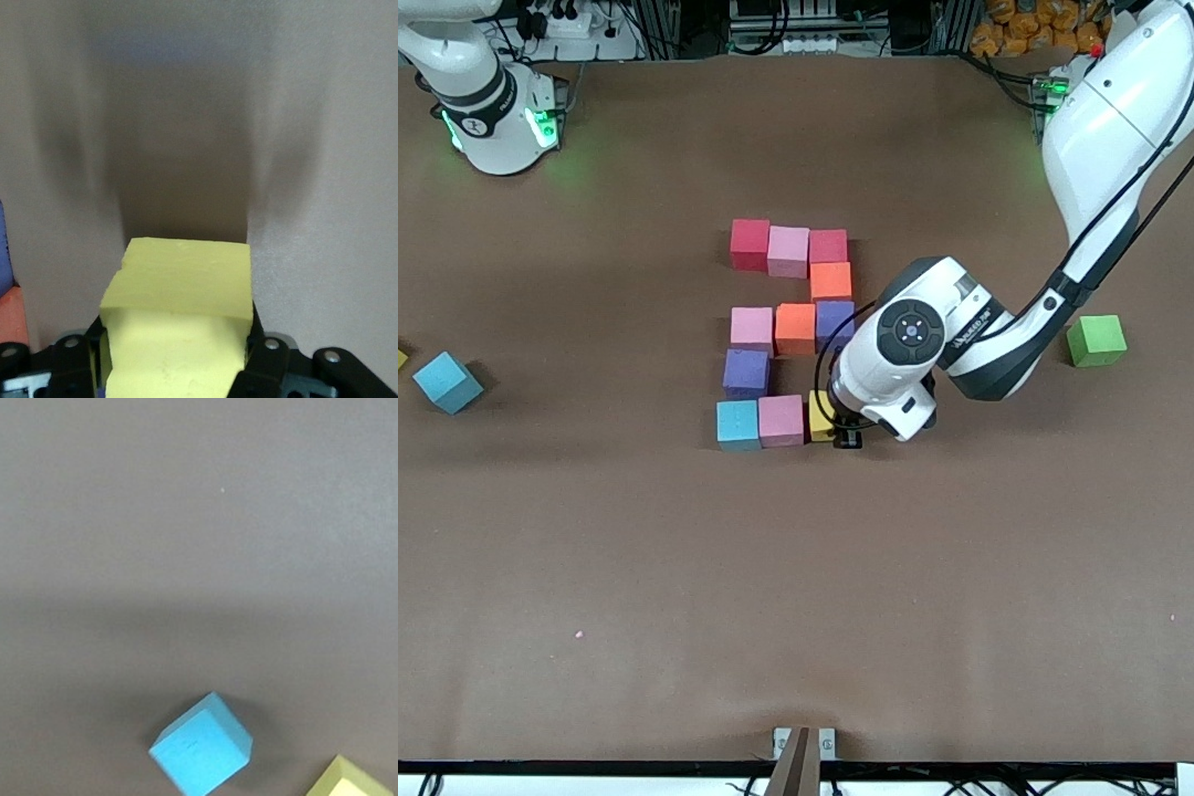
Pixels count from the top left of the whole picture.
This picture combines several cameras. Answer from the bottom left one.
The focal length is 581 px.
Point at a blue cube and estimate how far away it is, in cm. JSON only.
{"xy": [199, 745], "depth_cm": 47.7}
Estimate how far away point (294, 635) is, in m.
0.518
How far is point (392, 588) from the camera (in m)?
0.508
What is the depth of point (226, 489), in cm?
50.6
